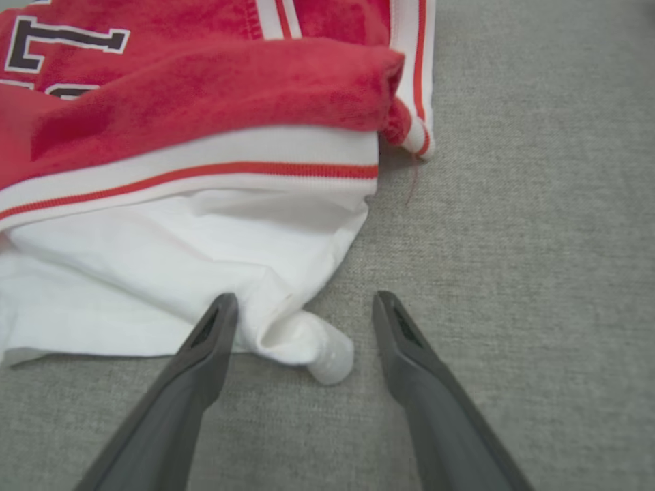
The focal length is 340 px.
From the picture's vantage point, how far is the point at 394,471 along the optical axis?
8.3 cm

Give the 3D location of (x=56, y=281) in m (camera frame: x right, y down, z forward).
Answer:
(-0.096, 0.013, 0.110)

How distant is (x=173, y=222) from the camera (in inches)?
4.44

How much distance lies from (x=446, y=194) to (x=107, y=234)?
0.390 feet

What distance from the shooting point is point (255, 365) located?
0.325 ft

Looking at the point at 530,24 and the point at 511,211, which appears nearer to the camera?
the point at 511,211

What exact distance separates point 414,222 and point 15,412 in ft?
0.49

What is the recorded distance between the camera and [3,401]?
0.10 m

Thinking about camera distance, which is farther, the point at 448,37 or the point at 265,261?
the point at 448,37

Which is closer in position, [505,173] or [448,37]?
[505,173]

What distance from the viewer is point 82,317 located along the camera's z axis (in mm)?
105

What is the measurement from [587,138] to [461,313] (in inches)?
3.57

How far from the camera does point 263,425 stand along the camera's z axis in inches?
3.59

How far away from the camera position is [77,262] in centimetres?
10.6

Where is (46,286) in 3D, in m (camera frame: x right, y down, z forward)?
(-0.099, 0.014, 0.109)

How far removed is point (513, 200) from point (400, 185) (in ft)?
0.12

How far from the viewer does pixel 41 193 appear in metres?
0.11

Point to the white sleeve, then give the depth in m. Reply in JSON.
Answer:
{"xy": [151, 272], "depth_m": 0.103}
